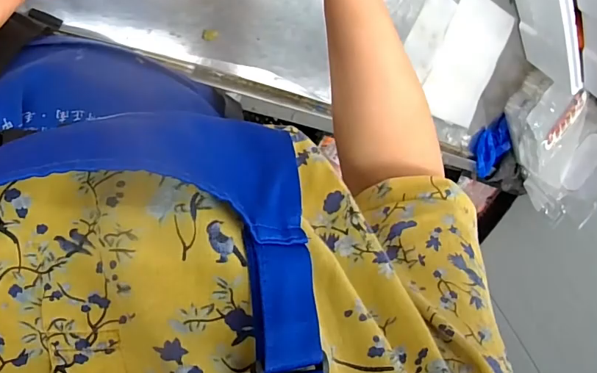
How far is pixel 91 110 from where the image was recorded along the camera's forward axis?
0.245 metres

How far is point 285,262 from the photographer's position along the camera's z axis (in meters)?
0.183

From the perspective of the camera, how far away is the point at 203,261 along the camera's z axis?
175 mm

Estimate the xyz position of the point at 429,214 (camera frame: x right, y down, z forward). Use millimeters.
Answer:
(91, 20, 300)

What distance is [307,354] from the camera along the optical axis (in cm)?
16.8

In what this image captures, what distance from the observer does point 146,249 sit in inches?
6.76

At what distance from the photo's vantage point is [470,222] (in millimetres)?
307

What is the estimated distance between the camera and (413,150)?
13.28 inches

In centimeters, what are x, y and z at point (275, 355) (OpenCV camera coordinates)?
(-0.5, 6.3, 16.2)

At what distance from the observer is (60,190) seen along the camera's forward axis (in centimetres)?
17.5

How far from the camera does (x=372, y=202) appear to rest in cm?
32.4

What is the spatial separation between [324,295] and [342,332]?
0.021 meters

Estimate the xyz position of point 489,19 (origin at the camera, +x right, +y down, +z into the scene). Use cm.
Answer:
(30.5, -22.6, 60.9)
